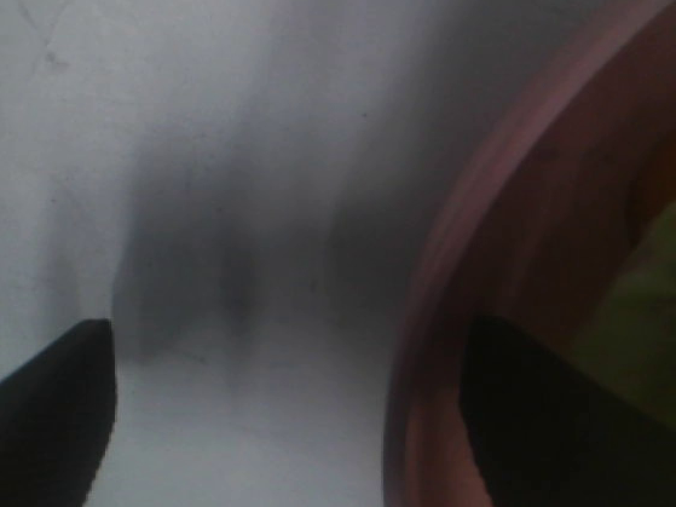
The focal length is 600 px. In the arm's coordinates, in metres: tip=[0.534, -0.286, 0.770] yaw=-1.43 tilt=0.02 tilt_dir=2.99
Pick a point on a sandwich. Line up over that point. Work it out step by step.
Sandwich: pixel (641, 327)
Going straight down, the gripper lands at: (288, 328)
Error right in the image ≈ 0.060 m
Error up in the image ≈ 0.016 m
Image right, in the arm's axes = (cos(yaw), sin(yaw)) = (cos(-1.43), sin(-1.43)) = (0.140, -0.990)
Image up, in the arm's axes = (-sin(yaw), cos(yaw)) = (0.990, 0.140)
Move = error right × image right + error up × image up = 0.060 × (0.140, -0.990) + 0.016 × (0.990, 0.140) = (0.024, -0.057) m
Goal = tip + move = (0.534, -0.286) + (0.024, -0.057) = (0.558, -0.343) m
Distance to move = √(0.024² + (-0.057)²) = 0.062 m
Lined up before moving (within 0.02 m)? 0.062 ≥ 0.02, so no
